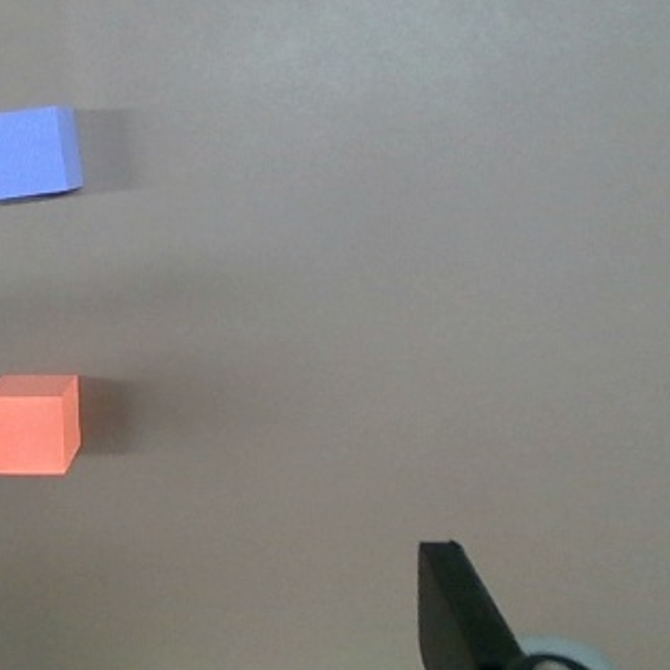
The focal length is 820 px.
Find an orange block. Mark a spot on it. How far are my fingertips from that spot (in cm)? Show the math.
Where the fingertips would meet: at (178, 558), depth ≈ 16.4 cm
Orange block: at (32, 427), depth ≈ 61.3 cm
Forward = object depth − fingertip depth = 61.3 − 16.4 = 44.9 cm
Right of the fingertips ≈ -13.8 cm
Down from the fingertips ≈ 6.5 cm
Distance = √(forward² + right² + down²) = √(44.9² + (-13.8)² + 6.5²) = 47.4 cm
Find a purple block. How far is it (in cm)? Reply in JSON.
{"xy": [28, 153], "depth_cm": 58.4}
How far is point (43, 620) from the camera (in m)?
0.706
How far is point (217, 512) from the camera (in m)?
0.686
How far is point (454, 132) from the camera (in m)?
0.630
